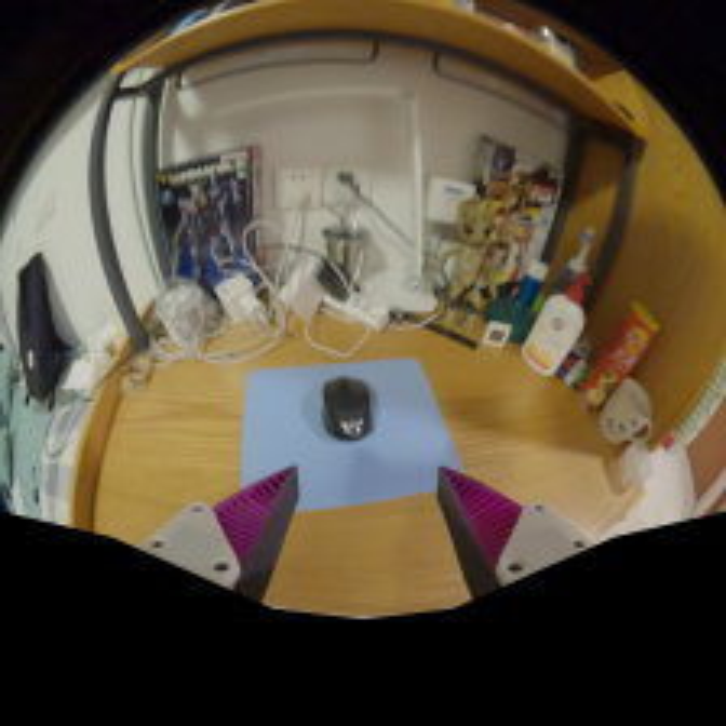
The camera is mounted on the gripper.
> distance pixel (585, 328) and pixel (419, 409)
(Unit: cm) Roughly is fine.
Approx. 46 cm
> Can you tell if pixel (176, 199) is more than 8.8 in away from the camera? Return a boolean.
True
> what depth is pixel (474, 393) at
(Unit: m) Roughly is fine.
Approx. 0.41 m
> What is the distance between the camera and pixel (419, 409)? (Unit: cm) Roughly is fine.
Approx. 38 cm
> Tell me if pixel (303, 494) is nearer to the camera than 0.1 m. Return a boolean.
False
